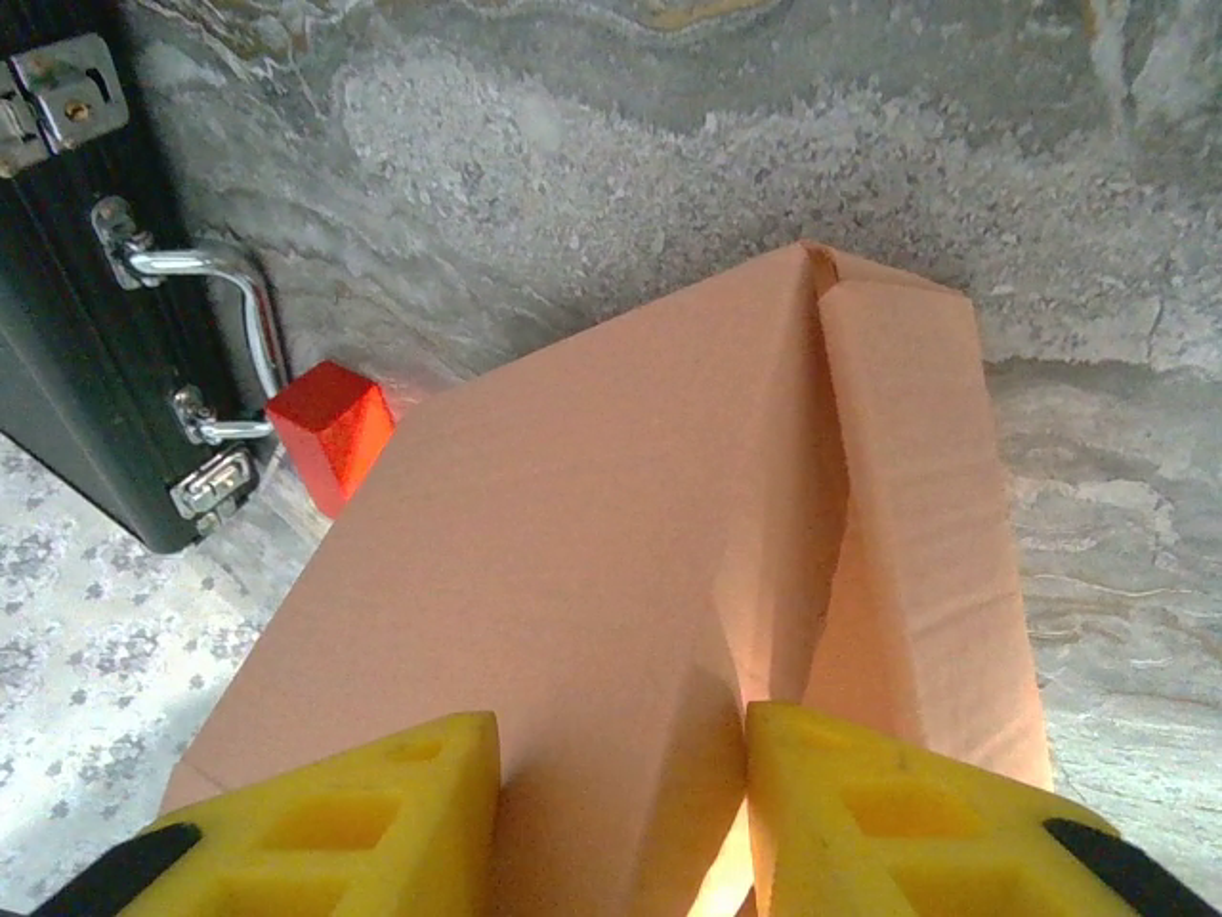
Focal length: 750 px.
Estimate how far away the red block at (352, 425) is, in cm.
27.3
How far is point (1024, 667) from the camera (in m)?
0.122
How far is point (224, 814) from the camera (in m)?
0.066
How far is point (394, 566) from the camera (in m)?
0.163
